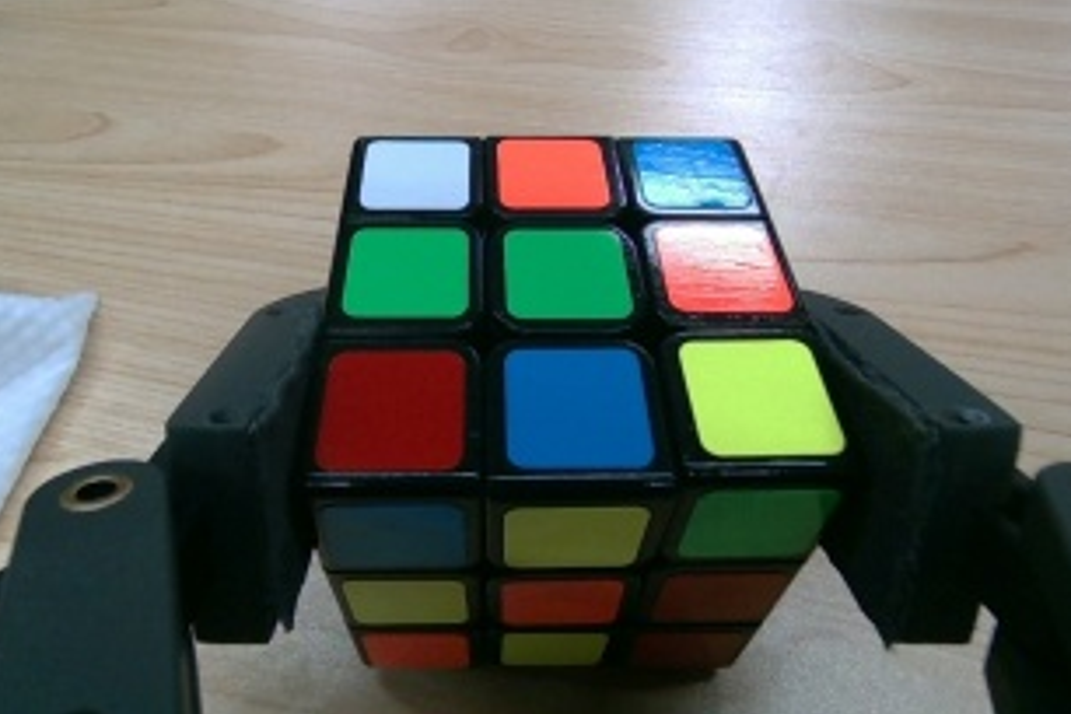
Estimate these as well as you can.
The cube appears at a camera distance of seven centimetres.
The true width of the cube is five centimetres.
